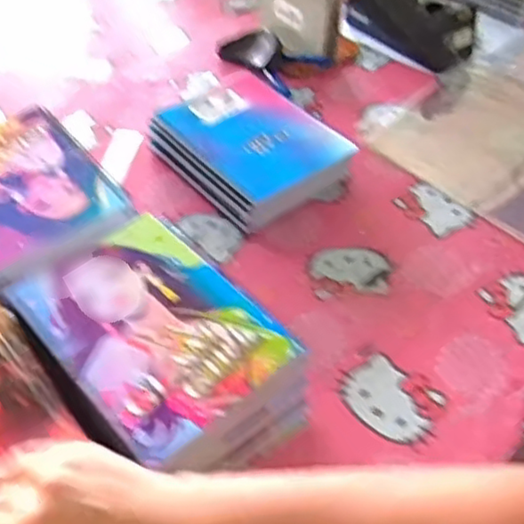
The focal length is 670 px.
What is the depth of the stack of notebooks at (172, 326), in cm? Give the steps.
Edges: (99, 243), (261, 453)
Physical size ≈ 22.4 cm
Apparent size = √((261 − 99)² + (453 − 243)²) = 265 px
Distance = focal length × physical size / apparent size = 670 × 22.4 / 265 = 56.6 cm
